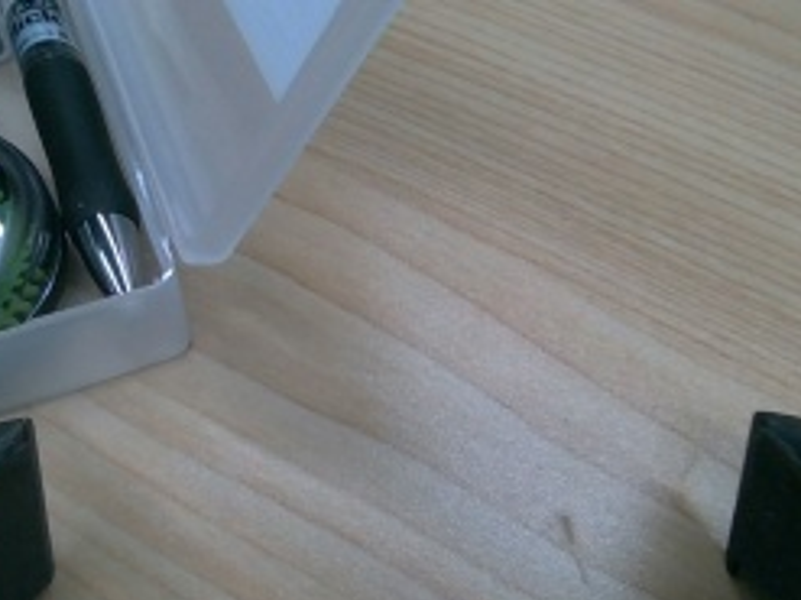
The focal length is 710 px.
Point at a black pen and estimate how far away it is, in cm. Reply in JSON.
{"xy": [102, 218], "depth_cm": 11.0}
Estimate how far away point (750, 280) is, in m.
0.118
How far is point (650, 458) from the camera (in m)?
0.104
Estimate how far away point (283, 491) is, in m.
0.101
